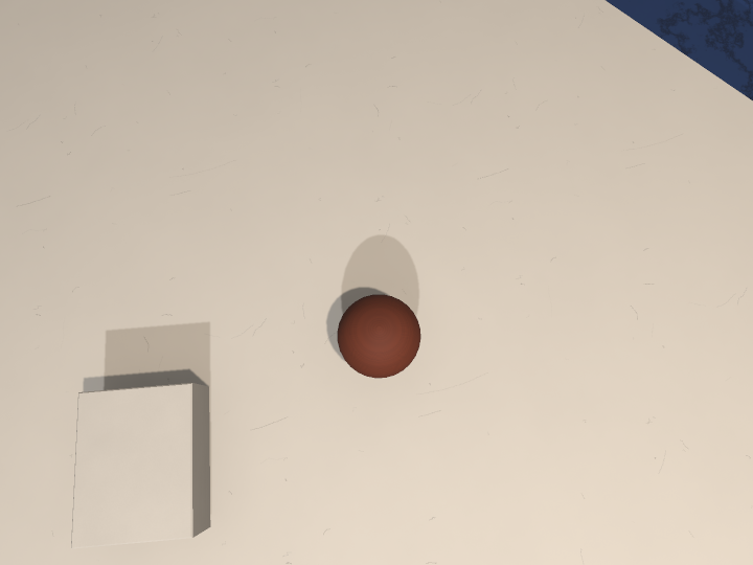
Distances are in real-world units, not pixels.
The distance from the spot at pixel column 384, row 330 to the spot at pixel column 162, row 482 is 16.7 cm.
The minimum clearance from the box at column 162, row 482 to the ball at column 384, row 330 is 9.7 cm.
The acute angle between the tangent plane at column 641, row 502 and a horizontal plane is 0°.
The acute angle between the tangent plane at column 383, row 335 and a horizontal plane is 10°.
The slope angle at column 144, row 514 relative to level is 0°.
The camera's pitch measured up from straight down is 14°.
